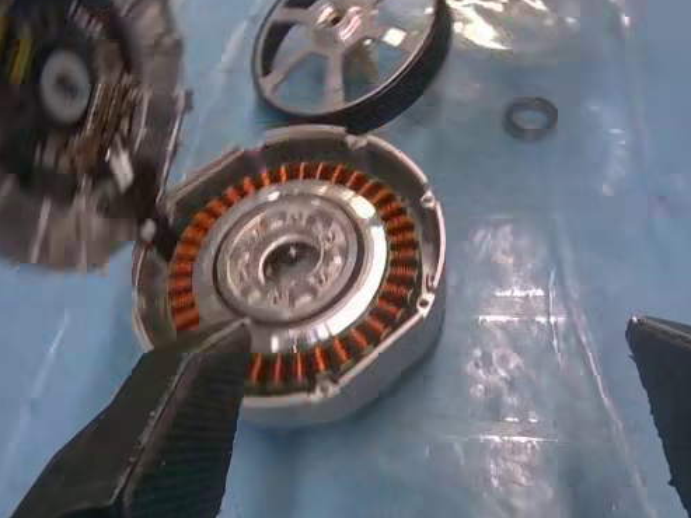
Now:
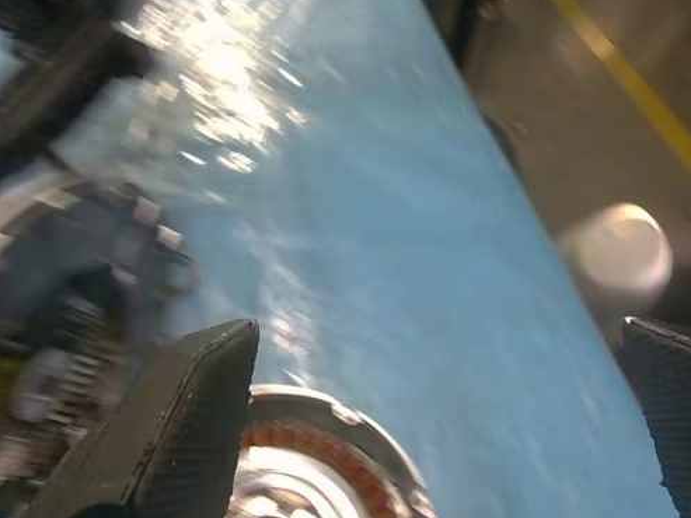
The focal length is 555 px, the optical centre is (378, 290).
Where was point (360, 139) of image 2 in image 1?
out of view
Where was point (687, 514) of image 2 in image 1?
on the gripper
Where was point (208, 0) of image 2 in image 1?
out of view
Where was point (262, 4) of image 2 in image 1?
out of view
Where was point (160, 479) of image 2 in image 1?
on the gripper
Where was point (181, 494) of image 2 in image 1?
on the gripper
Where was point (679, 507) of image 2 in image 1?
on the gripper
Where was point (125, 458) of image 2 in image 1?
on the gripper
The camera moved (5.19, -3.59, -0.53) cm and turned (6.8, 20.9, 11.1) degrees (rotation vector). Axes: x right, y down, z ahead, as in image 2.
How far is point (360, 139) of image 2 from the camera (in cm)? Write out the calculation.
In image 1: out of view, so can't triangulate
Depth: about 29.2 cm
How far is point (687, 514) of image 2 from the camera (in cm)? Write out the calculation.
In image 1: it moves with the camera, so can't triangulate
Depth: about 8.4 cm
